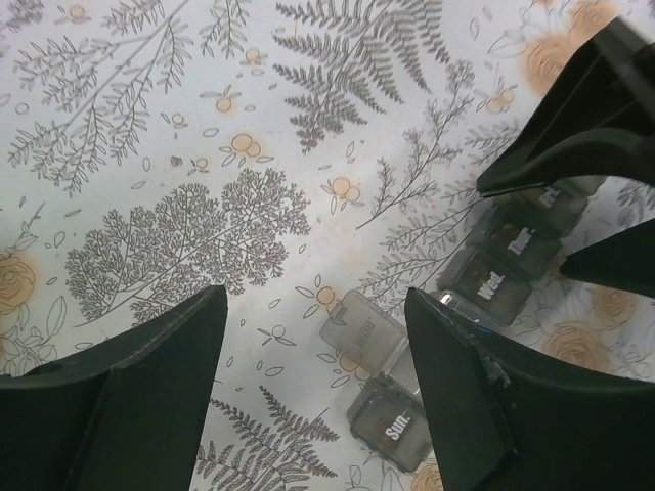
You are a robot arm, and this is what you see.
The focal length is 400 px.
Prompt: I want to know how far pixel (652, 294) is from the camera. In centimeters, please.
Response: It's about 17.6 cm away.

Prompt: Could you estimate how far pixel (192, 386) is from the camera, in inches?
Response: That's 4.5 in.

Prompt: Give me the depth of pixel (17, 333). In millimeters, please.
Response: Its depth is about 202 mm.

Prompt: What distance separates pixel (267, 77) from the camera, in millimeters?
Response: Its depth is about 226 mm.

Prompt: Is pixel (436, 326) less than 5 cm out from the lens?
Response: No.

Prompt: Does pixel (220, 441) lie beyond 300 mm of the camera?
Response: No.

